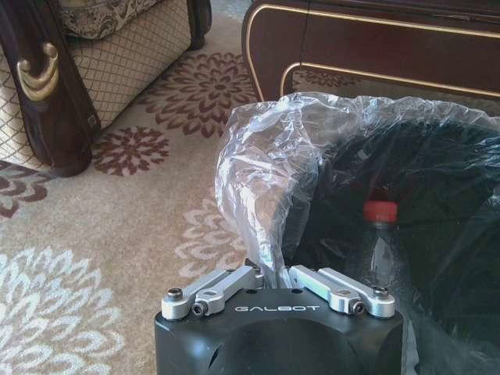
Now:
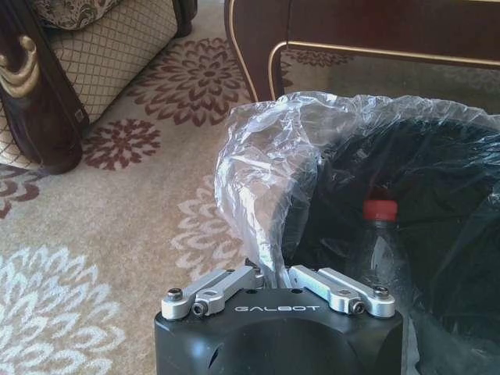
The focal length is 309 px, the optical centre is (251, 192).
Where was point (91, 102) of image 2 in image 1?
[104, 109]
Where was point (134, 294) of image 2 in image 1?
[136, 301]
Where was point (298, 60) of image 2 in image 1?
[307, 79]
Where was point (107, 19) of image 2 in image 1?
[126, 30]
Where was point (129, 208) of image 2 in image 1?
[135, 214]
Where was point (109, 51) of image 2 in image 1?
[125, 60]
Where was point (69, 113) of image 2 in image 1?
[82, 118]
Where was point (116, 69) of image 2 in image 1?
[130, 78]
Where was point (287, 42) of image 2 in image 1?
[300, 63]
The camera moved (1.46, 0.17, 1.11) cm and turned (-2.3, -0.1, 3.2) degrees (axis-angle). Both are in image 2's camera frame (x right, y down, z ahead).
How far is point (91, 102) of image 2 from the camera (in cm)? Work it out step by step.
In image 1: (104, 109)
Lens distortion: small
Corrected for the turn = (104, 109) rotated by (2.3, 0.1, -3.2) degrees = (98, 104)
Disparity in x = 98 - 91 = 7 px, too small to triangulate
Estimated depth: about 84.0 cm
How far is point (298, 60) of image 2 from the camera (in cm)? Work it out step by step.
In image 1: (307, 79)
Lens distortion: small
Corrected for the turn = (307, 79) rotated by (2.3, 0.1, -3.2) degrees = (302, 62)
Disparity in x = 302 - 298 = 4 px, too small to triangulate
Estimated depth: about 116.6 cm
